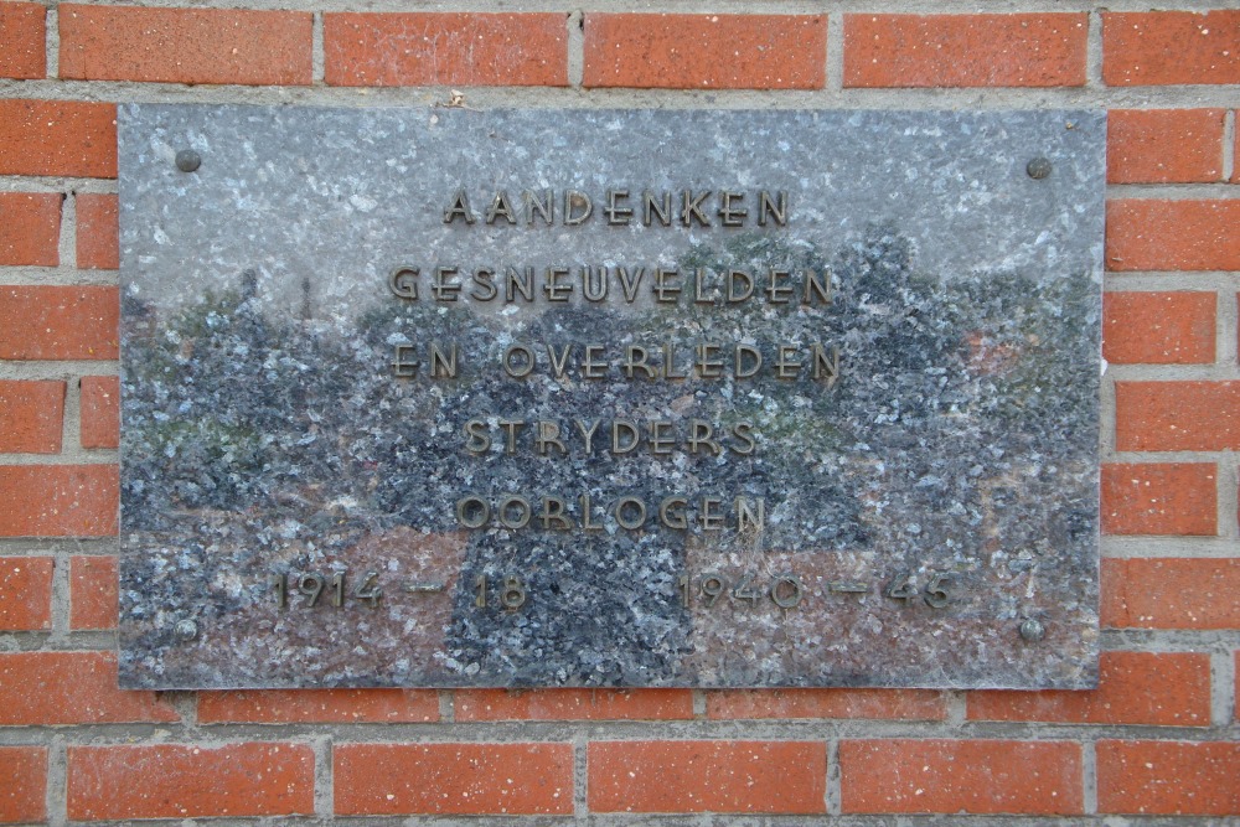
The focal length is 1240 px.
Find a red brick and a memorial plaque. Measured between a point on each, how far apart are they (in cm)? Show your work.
Red brick: pixel (706, 50), depth ≈ 100.2 cm
Memorial plaque: pixel (610, 394), depth ≈ 99.0 cm
Difference across the image ≈ 28.8 cm
Depth difference = 100.2 − 99.0 = 1.2 cm
Total distance = √(difference across the image² + depth difference²) = √(28.8² + 1.2²) = 28.8 cm
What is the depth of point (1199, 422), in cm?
100.2
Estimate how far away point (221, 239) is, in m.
0.99
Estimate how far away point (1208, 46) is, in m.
1.00
